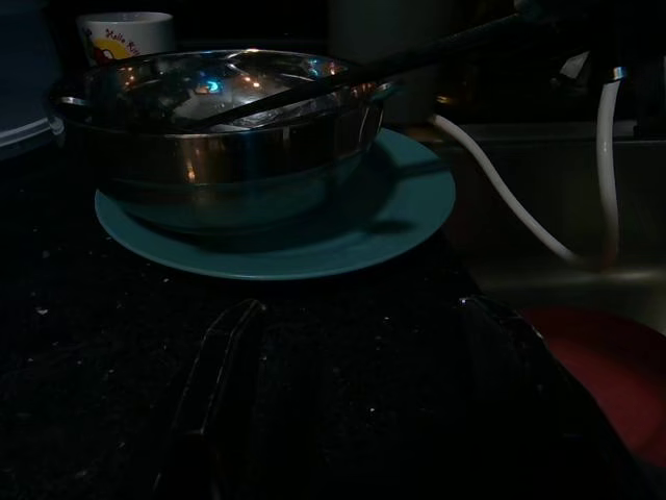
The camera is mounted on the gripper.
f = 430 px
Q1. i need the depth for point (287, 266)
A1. 19.6 centimeters

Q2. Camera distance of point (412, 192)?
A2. 25.6 centimeters

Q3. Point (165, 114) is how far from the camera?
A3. 24.6 centimeters

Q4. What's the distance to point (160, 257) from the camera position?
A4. 18.7 centimeters

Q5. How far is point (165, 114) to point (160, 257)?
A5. 10.4 centimeters

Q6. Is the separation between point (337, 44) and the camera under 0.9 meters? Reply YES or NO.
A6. YES

